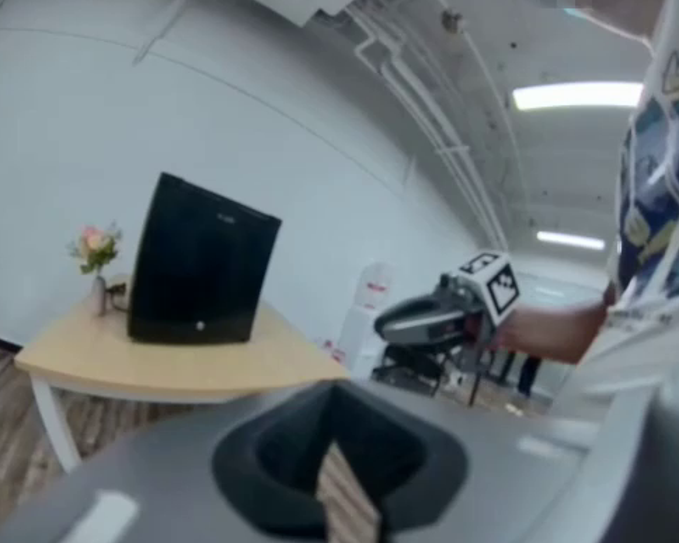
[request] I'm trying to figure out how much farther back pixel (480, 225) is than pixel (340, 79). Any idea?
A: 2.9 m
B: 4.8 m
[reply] A: 2.9 m
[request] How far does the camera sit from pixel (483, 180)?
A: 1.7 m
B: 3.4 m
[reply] B: 3.4 m
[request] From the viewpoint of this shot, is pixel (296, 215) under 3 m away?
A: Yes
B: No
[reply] A: Yes
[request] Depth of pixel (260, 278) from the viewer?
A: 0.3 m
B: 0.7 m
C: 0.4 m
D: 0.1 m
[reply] B: 0.7 m
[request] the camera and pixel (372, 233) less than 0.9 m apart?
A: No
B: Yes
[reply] A: No
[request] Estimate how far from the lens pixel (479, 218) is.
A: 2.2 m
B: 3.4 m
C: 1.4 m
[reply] B: 3.4 m
